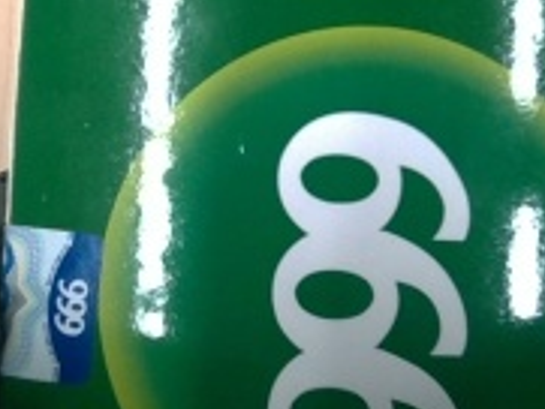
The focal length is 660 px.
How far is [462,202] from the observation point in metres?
0.072

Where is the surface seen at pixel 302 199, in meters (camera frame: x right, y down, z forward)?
(0.003, -0.001, 0.072)

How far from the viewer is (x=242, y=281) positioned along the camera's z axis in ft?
0.236

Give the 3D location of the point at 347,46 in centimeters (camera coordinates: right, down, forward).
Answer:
(0.8, -1.7, 7.1)

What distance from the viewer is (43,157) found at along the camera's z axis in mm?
72

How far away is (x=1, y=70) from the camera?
0.669ft

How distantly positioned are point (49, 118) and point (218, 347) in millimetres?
31

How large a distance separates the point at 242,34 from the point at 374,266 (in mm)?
29

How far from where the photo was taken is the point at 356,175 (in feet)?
0.235

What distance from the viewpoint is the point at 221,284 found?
0.072 meters

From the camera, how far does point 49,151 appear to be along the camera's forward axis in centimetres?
7.2

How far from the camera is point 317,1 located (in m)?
0.071

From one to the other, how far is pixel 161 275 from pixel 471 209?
0.114 feet

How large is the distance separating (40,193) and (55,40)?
0.017m

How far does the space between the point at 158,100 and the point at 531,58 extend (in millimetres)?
41

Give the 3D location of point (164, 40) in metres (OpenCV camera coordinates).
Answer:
(-0.012, -0.018, 0.071)

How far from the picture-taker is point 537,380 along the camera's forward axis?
7.3 cm
